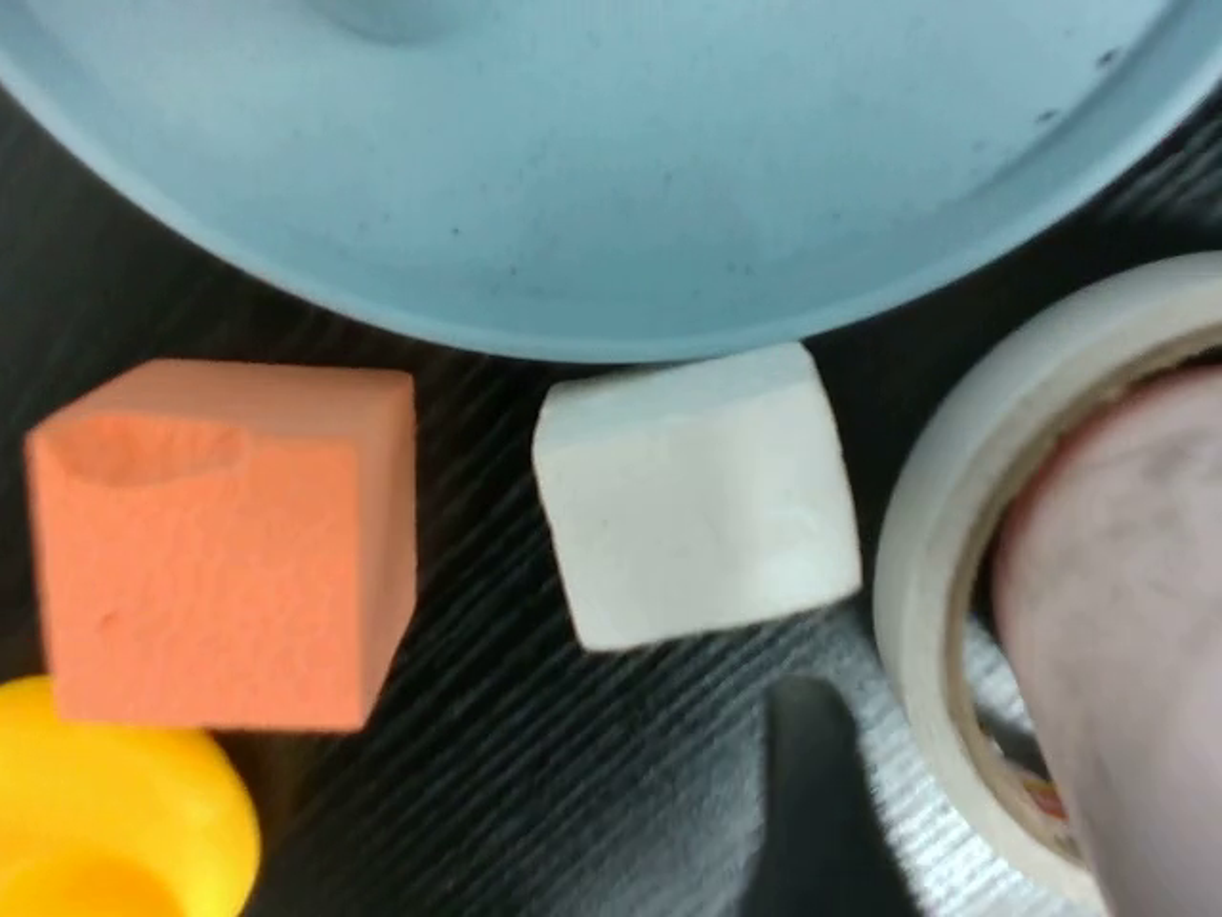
If the gripper is at the image centre, which way, left or right, must it move in the image to reach the orange block at (222,507)?

Left.

Does hugging the right side of the frame give more or less clearance from the orange block at (222,507) than hugging the left side?

More.

